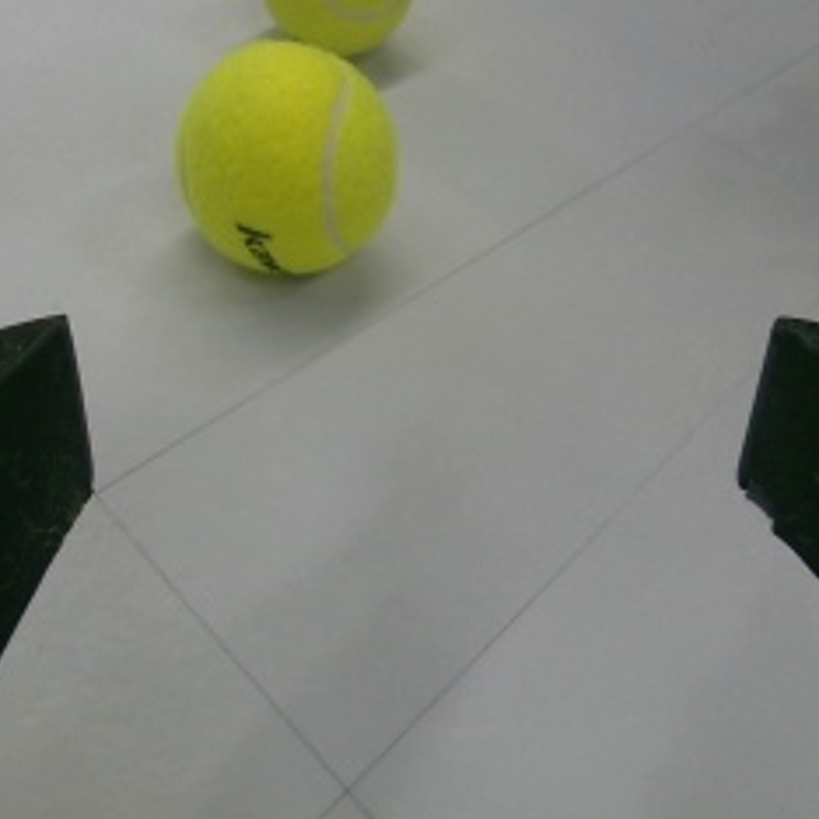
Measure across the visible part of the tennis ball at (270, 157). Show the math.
Actual span ≈ 6.1 cm
Endpoints: (176, 157), (393, 157)
Span in the image = 393 - 176 = 217 px
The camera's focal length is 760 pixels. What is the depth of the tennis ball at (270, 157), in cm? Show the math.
Depth = focal length · actual span / span in the image = 760 · 6.1 / 217 = 21.4 cm
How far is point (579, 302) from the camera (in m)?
0.259
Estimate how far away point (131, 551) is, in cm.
17.9
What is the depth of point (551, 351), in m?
0.242
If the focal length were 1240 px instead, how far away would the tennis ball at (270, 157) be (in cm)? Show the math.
Depth = focal length · actual span / span in the image = 1240 · 6.1 / 217 = 34.9 cm
